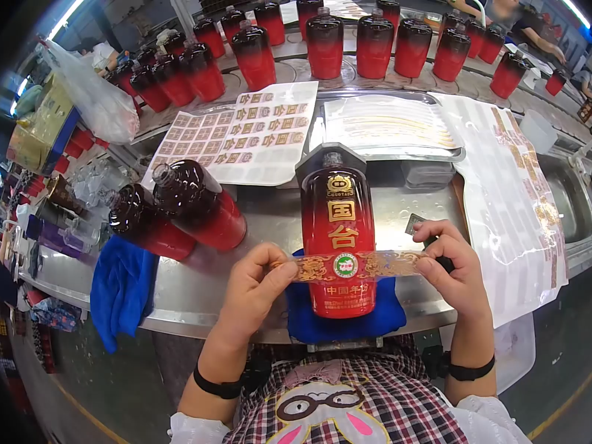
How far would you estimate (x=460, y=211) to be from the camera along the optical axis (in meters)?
0.339

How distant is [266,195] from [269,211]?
30 millimetres

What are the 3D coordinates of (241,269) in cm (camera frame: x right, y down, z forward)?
(-5.7, 4.9, 22.9)

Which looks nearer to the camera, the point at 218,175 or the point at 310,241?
the point at 310,241

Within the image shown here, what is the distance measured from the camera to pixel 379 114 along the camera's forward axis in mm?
382

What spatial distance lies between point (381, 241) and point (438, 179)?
6.18 inches

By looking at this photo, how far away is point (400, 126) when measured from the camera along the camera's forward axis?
0.362m

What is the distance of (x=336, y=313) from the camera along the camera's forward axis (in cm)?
23.8

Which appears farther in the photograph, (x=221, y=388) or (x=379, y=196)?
(x=379, y=196)

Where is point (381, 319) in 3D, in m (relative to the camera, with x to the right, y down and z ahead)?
(0.106, 0.124, 0.256)

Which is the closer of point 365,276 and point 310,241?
point 365,276

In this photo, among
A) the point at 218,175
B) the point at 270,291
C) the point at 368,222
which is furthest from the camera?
the point at 218,175

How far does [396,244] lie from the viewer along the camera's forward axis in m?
0.340

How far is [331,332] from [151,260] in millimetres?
365

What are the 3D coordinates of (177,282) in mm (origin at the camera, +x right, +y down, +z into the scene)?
(-221, 108, 372)

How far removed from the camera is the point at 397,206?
359mm

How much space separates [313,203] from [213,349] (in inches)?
8.14

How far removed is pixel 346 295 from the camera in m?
0.219

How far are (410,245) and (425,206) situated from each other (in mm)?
81

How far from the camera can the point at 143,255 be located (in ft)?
1.271

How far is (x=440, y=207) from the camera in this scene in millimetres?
346

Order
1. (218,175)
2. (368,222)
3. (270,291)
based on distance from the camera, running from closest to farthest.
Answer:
(270,291) → (368,222) → (218,175)

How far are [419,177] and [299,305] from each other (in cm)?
27.9
